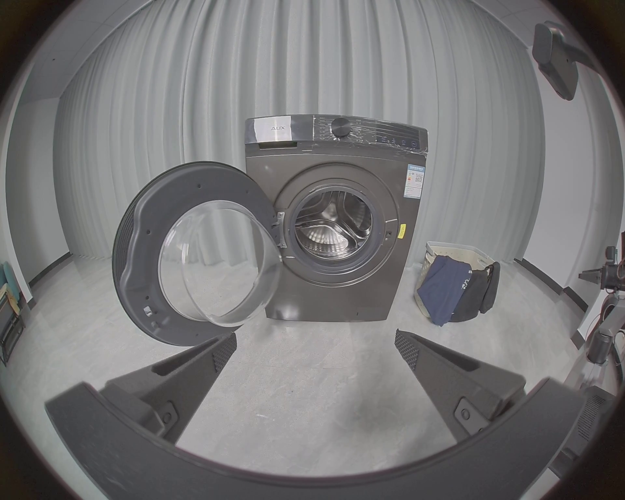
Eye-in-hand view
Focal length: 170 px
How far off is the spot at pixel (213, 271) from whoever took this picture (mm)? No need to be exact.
1139 mm.

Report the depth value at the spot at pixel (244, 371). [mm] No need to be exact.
537 mm.

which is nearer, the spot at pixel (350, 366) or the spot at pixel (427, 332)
The spot at pixel (350, 366).

